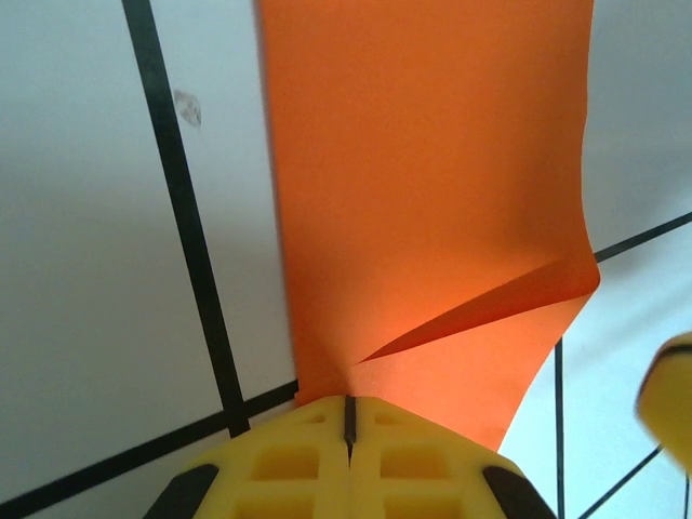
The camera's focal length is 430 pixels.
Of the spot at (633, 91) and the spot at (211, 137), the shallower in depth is the spot at (211, 137).
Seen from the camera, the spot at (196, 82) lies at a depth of 7.0 cm.
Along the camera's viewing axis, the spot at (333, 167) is 8.4 cm out.
